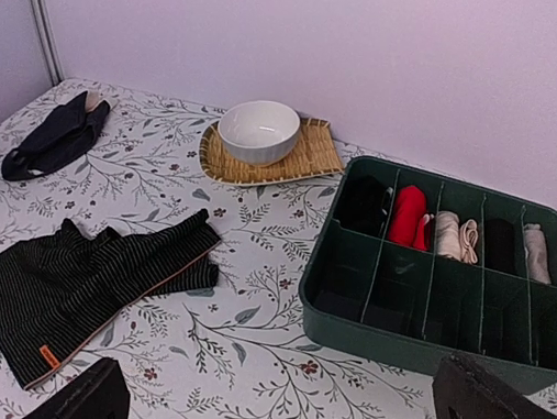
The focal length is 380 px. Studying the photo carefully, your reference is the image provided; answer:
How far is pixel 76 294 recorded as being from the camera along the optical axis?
36.3 cm

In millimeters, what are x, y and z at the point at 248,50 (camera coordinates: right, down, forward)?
(-49, -264, 581)

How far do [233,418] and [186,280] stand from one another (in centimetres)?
16.6

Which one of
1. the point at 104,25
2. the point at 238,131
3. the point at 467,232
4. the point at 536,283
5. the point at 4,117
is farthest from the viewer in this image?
the point at 4,117

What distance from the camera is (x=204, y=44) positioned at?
0.607 meters

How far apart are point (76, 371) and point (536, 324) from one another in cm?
52.5

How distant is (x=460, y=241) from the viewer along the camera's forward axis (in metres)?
0.401

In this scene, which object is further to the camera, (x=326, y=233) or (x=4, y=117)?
(x=4, y=117)

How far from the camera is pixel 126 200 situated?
0.518 m

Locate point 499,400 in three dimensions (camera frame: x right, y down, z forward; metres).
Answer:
(0.049, 0.043, 0.066)

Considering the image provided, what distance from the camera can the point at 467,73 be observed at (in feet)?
1.487

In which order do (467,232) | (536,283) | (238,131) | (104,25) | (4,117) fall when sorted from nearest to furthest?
(536,283), (467,232), (238,131), (104,25), (4,117)

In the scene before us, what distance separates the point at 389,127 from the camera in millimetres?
568

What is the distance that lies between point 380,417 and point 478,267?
0.185 metres

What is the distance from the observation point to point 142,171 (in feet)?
1.849

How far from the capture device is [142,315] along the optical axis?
39.3 centimetres

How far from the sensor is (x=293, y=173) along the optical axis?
21.05 inches

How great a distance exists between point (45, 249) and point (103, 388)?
427 mm

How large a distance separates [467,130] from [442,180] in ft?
0.448

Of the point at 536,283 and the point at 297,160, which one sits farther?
the point at 297,160

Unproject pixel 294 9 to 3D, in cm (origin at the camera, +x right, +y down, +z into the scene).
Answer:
(2.5, -29.7, 50.2)

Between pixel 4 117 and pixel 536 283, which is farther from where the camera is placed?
pixel 4 117

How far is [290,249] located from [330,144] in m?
0.200
